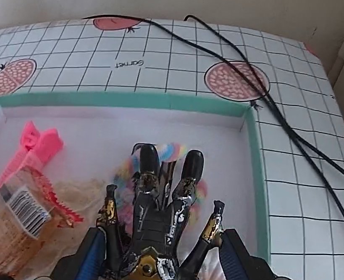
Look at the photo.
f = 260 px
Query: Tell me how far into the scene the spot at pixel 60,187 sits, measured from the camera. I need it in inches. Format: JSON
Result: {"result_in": 6.8}
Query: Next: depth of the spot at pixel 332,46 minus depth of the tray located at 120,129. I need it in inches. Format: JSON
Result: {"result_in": 5.4}
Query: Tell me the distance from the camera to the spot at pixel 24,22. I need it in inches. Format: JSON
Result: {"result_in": 14.7}
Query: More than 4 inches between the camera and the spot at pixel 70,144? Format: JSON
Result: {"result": true}
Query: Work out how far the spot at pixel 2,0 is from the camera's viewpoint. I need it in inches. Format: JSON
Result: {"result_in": 13.2}
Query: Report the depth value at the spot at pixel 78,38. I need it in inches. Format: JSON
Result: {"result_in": 11.3}
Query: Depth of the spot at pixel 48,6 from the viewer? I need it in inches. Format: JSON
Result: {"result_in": 14.0}
